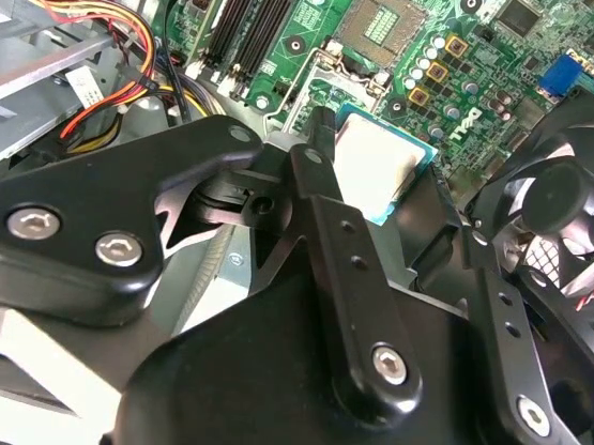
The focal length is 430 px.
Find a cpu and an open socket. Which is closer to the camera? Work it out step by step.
Cpu: pixel (377, 166), depth ≈ 15.3 cm
Open socket: pixel (377, 24), depth ≈ 24.9 cm
Compare the depths: 15.3 < 24.9
Closer to the camera: cpu
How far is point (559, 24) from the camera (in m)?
0.251
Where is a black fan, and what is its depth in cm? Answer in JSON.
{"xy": [567, 199], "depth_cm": 18.8}
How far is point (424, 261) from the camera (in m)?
0.132
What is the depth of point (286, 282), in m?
0.077
